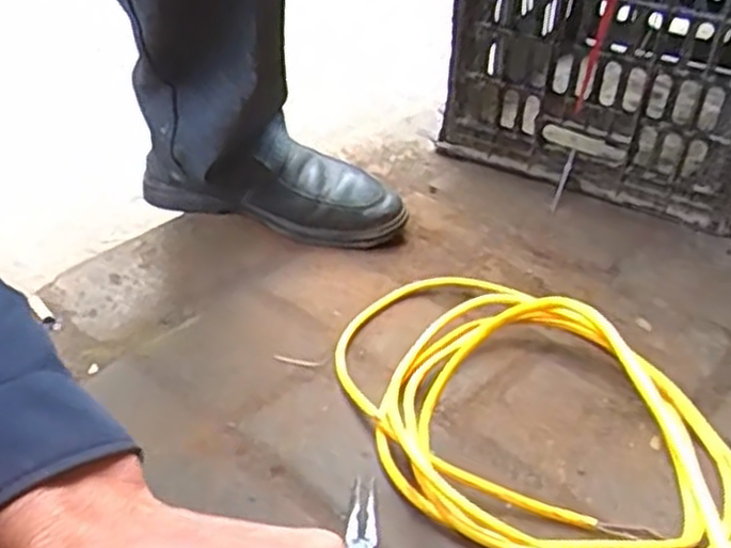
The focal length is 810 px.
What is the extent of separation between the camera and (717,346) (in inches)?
27.26

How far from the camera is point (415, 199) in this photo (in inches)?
34.50

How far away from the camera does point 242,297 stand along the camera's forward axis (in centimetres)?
73.4

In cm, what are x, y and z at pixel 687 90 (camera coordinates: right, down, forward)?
(42.6, -24.3, 106.9)

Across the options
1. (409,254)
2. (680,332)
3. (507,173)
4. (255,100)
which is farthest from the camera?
(507,173)

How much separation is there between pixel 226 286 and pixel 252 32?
25.1 cm

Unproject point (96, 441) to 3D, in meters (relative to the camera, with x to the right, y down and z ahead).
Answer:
(-0.079, 0.049, 0.239)

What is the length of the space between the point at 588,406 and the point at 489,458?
94mm

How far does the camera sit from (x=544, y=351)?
684mm

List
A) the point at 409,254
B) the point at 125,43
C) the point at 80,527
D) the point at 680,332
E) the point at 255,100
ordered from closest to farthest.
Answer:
the point at 80,527
the point at 255,100
the point at 680,332
the point at 409,254
the point at 125,43

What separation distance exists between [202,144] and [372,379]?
0.843 feet

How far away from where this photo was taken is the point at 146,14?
58.3cm

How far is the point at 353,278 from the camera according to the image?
0.763m

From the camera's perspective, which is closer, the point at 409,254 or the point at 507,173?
the point at 409,254

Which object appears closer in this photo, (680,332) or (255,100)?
(255,100)

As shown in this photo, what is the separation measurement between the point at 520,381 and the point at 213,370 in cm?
24.4

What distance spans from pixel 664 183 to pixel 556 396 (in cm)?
32.2

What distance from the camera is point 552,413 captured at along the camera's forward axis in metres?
0.625

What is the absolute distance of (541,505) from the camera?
54.8 cm

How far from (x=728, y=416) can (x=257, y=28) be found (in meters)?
0.462

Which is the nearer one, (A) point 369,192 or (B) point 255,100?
(B) point 255,100

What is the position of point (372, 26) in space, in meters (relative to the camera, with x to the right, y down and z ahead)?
(0.010, -0.344, 1.113)

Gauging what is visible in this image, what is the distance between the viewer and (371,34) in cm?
111.2
